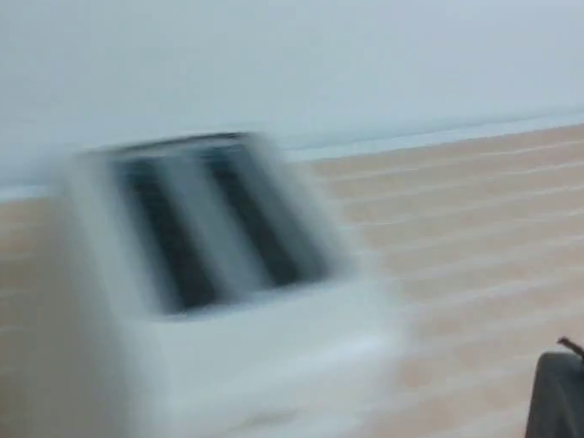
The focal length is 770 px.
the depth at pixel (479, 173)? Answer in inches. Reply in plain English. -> From the viewpoint of this photo, pixel (479, 173) is 29.0 in away.
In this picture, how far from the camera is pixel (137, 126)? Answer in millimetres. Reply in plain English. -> The estimated depth of pixel (137, 126) from the camera is 594 mm.
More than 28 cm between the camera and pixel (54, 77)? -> yes
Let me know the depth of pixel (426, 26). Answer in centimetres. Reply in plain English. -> Along the camera's viewing axis, pixel (426, 26) is 65.1 cm out.
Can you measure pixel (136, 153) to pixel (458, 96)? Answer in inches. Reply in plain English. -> The direct distance between pixel (136, 153) and pixel (458, 96) works out to 17.3 in.
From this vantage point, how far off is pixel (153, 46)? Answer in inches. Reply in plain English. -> Pixel (153, 46) is at a depth of 21.7 in.
